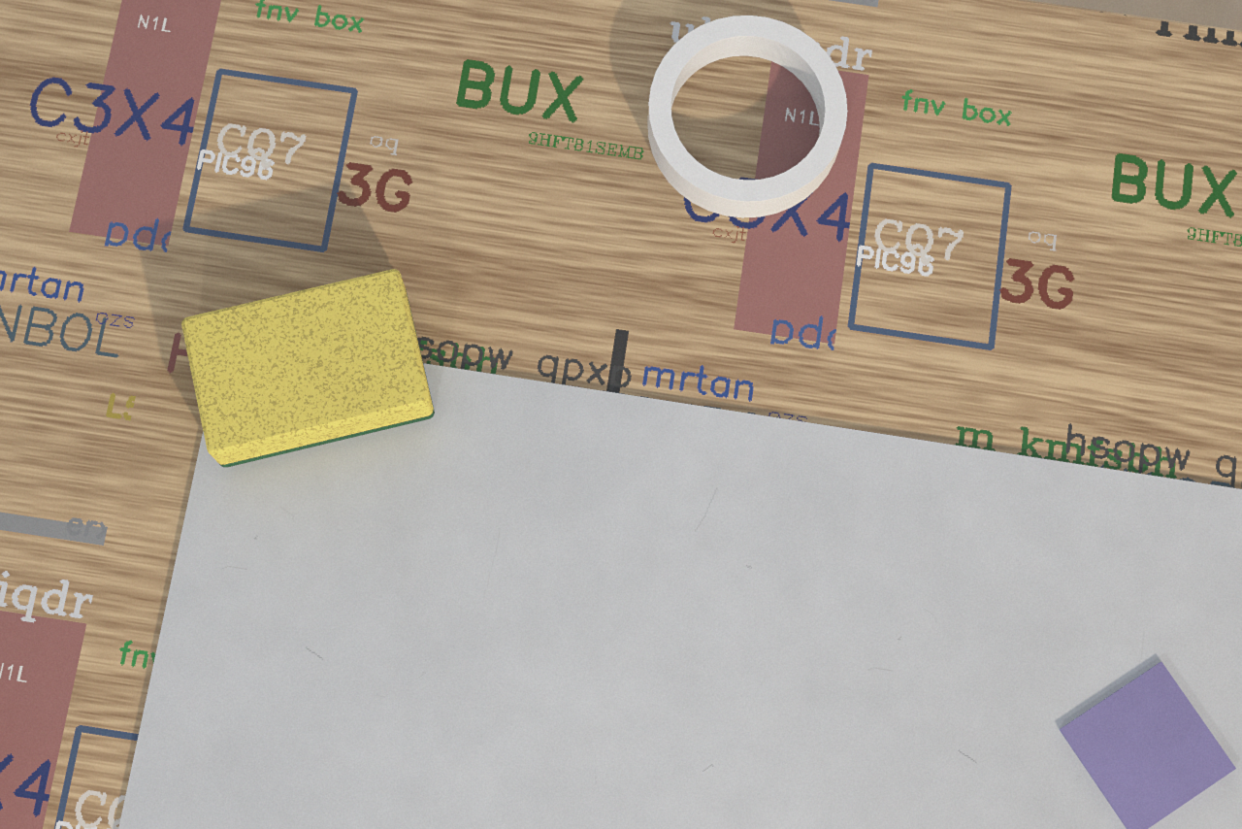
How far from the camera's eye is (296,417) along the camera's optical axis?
0.879 metres

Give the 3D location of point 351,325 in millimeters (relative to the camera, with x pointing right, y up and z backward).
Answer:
(-127, 42, -889)

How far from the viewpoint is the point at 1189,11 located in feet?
3.932

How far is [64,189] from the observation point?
3.082ft

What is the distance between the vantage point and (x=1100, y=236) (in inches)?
37.00

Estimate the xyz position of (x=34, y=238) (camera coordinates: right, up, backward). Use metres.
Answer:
(-0.290, 0.087, -0.933)

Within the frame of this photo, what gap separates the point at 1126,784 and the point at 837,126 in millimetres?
341

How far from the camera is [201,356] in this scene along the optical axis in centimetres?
88.5

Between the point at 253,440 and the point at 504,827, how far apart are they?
0.213 metres

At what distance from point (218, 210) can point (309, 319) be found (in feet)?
0.299

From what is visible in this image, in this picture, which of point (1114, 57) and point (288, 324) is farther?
point (1114, 57)

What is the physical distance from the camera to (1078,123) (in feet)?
3.128

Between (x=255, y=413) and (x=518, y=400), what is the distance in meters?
0.126

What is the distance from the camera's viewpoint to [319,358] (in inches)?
34.86

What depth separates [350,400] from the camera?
34.69 inches

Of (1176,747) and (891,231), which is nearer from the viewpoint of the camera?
(1176,747)

